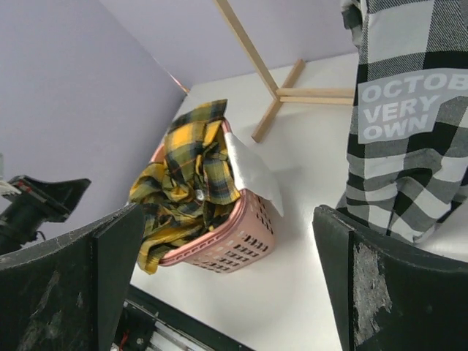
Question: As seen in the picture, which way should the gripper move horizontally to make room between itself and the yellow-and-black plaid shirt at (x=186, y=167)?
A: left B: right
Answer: B

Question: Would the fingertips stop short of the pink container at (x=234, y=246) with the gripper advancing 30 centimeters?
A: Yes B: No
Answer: B

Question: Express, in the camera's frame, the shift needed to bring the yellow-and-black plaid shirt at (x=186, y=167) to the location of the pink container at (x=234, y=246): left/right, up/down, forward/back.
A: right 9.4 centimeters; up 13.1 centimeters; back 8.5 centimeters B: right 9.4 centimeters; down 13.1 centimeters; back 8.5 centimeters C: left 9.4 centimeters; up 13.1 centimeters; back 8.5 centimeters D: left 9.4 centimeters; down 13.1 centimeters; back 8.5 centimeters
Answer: B

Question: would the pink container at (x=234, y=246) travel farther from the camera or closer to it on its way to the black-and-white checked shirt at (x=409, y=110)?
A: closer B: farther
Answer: A

